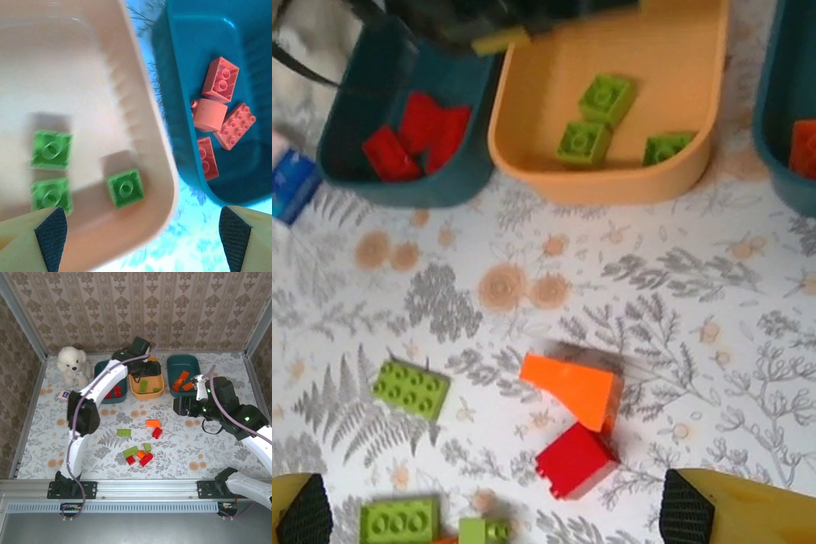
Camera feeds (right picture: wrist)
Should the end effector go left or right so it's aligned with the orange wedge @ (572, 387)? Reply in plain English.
Relative to the end effector, the orange wedge @ (572, 387) falls on the right.
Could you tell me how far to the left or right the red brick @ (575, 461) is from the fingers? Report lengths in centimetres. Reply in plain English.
Compared with the fingertips, the red brick @ (575, 461) sits off to the side by 5.4 cm right.
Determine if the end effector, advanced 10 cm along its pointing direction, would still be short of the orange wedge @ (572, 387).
Yep
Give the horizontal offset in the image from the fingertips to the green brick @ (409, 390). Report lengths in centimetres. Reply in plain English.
The off-center distance of the green brick @ (409, 390) from the gripper centerline is 6.2 cm left.
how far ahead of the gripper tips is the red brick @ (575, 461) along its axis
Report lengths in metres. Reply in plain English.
To be level with the red brick @ (575, 461), the gripper must still advance 0.193 m.
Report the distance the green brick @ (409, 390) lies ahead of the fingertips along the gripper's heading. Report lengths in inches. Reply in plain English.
Measured along the approach axis, the fingertips are short of the green brick @ (409, 390) by 11.5 in.
